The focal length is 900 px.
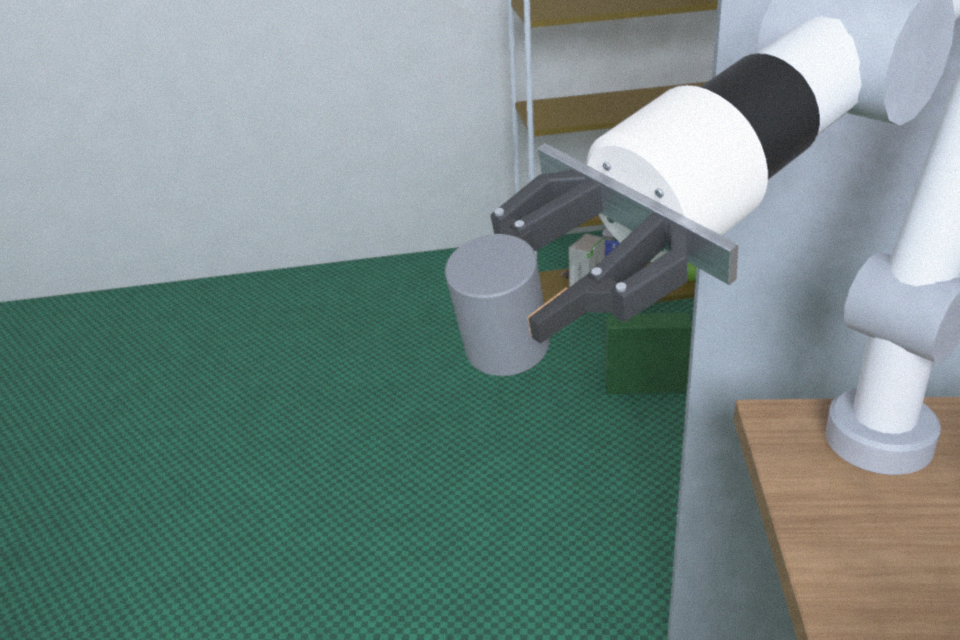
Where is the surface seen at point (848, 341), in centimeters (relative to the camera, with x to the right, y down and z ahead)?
(45.3, 2.6, 110.8)

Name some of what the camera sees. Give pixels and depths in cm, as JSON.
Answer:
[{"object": "cylinder", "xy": [496, 302], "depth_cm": 38.4}]

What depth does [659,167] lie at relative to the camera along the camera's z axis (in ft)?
1.364

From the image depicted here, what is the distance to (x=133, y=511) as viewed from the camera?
2042 millimetres

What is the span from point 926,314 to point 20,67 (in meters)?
2.556

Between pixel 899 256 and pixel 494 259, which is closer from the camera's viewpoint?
pixel 494 259

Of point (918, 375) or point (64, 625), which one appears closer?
point (918, 375)

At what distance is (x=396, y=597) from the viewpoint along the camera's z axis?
1.789 m

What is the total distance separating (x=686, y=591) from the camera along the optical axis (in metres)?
1.360

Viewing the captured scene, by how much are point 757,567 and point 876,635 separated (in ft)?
2.209

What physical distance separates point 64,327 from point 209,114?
30.94 inches

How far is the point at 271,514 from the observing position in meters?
2.008

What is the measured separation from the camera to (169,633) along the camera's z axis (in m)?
1.747

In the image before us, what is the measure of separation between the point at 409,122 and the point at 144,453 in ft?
4.122

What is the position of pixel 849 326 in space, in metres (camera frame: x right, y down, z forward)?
(0.325, 0.006, 0.794)

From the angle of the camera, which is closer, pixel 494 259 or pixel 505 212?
pixel 494 259

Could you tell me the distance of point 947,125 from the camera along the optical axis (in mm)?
714

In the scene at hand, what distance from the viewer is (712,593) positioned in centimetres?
135.9
